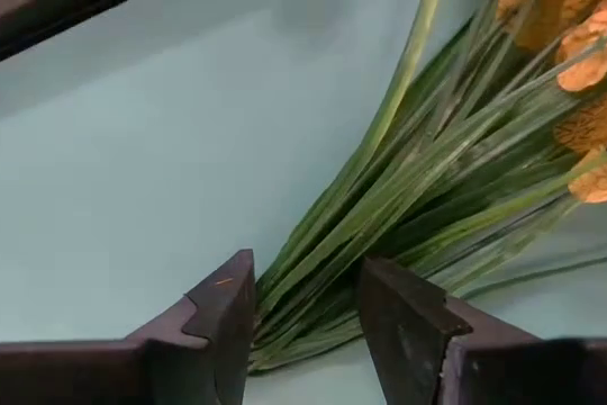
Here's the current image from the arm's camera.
- tool tip to the orange-yellow spray @ (440, 169): 4 centimetres.
